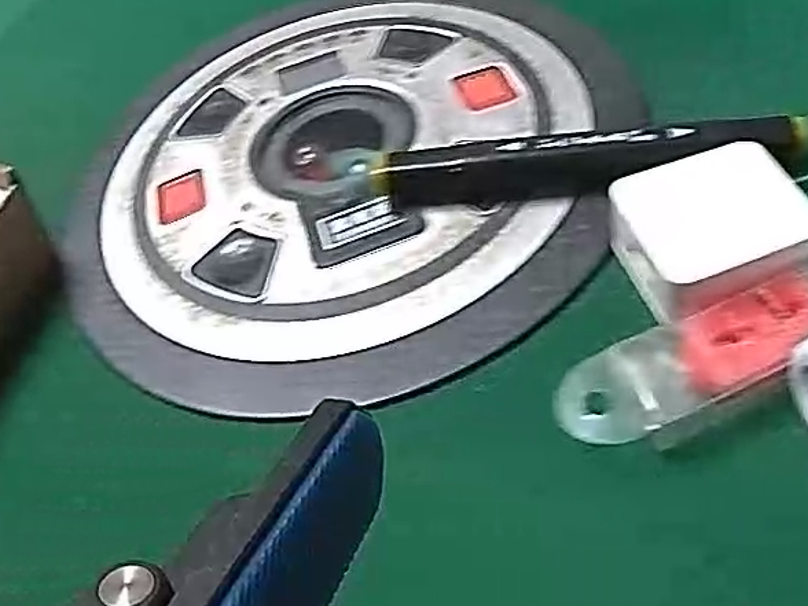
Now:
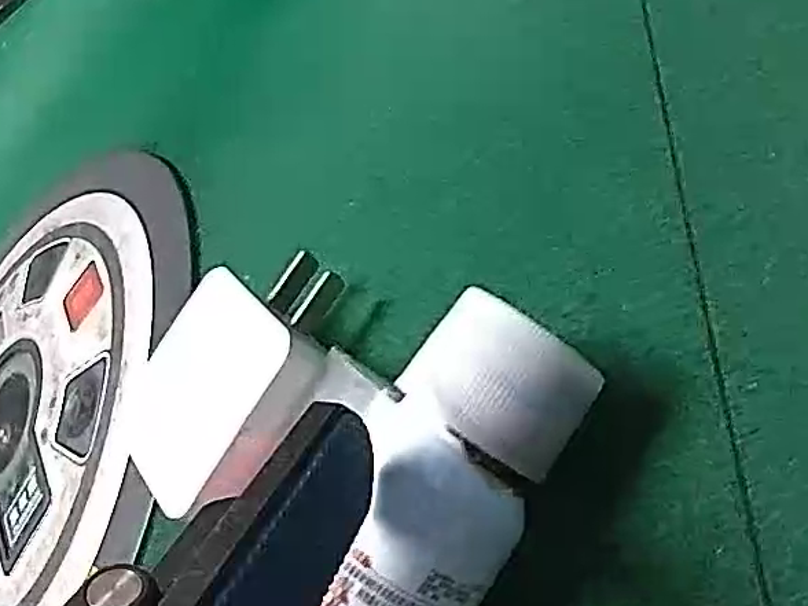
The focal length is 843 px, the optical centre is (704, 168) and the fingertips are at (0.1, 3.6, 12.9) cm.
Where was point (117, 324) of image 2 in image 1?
[540, 128]
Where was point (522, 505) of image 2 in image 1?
out of view
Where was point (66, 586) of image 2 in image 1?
[435, 300]
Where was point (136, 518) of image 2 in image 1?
[564, 278]
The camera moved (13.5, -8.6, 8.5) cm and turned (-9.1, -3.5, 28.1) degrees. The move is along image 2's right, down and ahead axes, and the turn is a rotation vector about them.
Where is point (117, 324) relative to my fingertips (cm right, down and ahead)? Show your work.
In image 1: (540, 128)
Lens distortion: too large to triangulate
Estimated depth ≈ 21.9 cm
Right of the camera ≈ -18.8 cm
Down from the camera ≈ 5.0 cm
Offset = (right, down, depth) - fingertips = (-18.8, 5.0, 21.9) - (0.1, 3.6, 12.9) = (-18.9, 1.4, 9.0) cm
Between the fingers? no
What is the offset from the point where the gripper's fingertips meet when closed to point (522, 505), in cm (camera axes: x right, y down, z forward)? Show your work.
In image 1: out of view, so can't triangulate
Estimated depth ≈ 13.5 cm
Right of the camera ≈ -3.1 cm
Down from the camera ≈ 5.8 cm
Offset = (right, down, depth) - fingertips = (-3.1, 5.8, 13.5) - (0.1, 3.6, 12.9) = (-3.2, 2.2, 0.6) cm
Between the fingers? no
